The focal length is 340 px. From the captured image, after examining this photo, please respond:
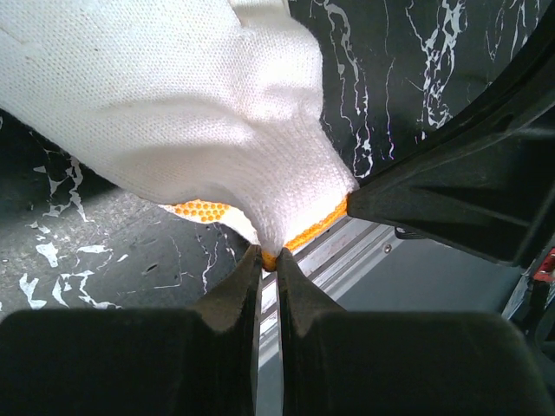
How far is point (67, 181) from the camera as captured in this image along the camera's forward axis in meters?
0.162

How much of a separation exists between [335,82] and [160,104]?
15.3 cm

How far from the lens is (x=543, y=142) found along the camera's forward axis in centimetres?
12.9

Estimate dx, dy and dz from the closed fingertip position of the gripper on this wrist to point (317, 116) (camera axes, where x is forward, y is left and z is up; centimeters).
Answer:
(2.0, -2.4, 6.6)

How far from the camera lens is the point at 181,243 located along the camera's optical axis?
210 millimetres

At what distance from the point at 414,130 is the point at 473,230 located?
18.3 centimetres

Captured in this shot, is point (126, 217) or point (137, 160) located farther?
point (126, 217)

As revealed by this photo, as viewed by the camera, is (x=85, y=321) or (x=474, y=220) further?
(x=474, y=220)

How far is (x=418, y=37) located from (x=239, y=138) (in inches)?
8.78

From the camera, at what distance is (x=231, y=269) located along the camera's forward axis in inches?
9.42

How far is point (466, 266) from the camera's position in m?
0.497

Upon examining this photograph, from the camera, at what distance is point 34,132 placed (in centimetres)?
14.8

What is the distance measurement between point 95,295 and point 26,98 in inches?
4.64

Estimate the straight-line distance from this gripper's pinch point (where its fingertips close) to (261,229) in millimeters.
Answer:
21

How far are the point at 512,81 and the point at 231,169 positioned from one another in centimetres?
11.8

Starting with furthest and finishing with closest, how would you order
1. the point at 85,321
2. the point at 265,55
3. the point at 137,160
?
the point at 265,55, the point at 137,160, the point at 85,321

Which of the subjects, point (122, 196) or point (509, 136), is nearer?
point (509, 136)

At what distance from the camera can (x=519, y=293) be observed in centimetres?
71.4

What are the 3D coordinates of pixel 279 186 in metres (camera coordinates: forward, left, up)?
(0.143, -0.004, 0.010)

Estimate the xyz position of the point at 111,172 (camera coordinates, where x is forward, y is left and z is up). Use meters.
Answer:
(0.124, 0.058, 0.014)

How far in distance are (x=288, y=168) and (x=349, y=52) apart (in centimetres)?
14.0

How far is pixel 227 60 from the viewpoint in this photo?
0.137 metres

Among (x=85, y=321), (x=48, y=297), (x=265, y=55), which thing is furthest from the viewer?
(x=48, y=297)

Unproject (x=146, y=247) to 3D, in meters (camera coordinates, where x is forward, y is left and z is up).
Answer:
(0.197, 0.072, -0.021)

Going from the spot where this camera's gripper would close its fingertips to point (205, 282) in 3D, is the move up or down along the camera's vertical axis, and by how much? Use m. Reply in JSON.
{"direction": "down", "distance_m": 0.029}

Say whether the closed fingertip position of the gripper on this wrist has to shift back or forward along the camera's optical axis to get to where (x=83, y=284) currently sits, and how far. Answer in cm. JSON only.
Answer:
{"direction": "forward", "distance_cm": 3.3}

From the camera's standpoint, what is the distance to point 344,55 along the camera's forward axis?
238 mm
